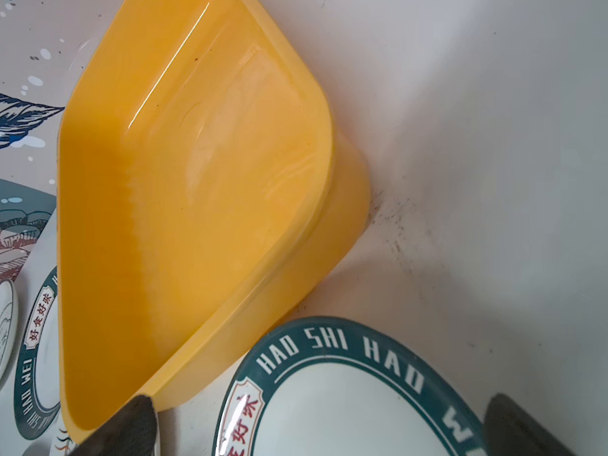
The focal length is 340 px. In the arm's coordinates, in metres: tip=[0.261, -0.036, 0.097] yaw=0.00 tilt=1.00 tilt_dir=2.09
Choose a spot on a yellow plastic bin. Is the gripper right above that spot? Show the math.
Yellow plastic bin: at (214, 194)
Going straight down, the gripper lands at: (416, 388)
Gap right in the image ≈ -0.166 m
Gap up in the image ≈ 0.133 m
Image right, in the arm's axes = (cos(yaw), sin(yaw)) = (cos(0.00), sin(0.00)) = (1.000, 0.000)
Image up, in the arm's axes = (-sin(yaw), cos(yaw)) = (0.000, 1.000)
Move = gap right × image right + gap up × image up = -0.166 × (1.000, 0.000) + 0.133 × (0.000, 1.000) = (-0.166, 0.133) m
Goal = tip + move = (0.261, -0.036) + (-0.166, 0.133) = (0.095, 0.097) m
Length of the move = √((-0.166)² + 0.133²) = 0.213 m
Lined up (within 0.02 m)? 0.213 ≥ 0.02, so no
